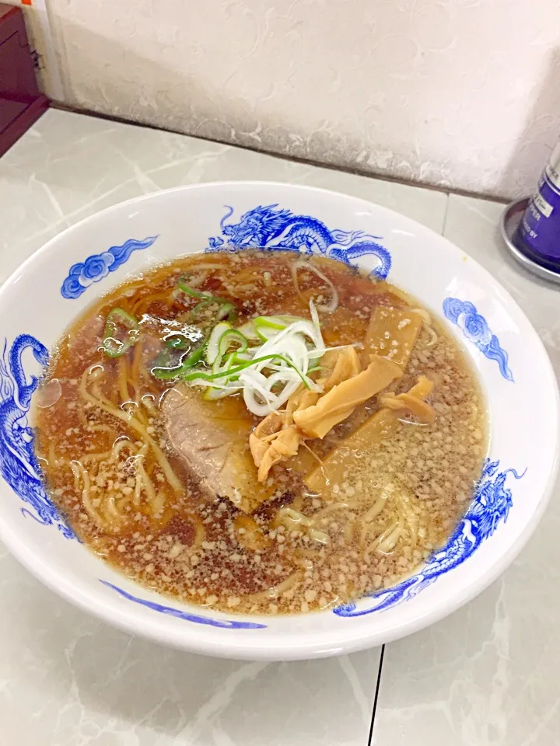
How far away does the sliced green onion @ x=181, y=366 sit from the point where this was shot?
13.3 in.
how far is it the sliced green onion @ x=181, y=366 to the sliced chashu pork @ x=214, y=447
1.5 in.
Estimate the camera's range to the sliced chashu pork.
12.5 in.
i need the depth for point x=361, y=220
14.1 in.
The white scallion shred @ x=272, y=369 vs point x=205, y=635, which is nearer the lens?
Point x=205, y=635.
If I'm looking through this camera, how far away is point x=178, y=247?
14.3 in.
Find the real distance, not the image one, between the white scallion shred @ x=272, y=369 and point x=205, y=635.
4.6 in.
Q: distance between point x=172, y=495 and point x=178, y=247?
4.5 in.
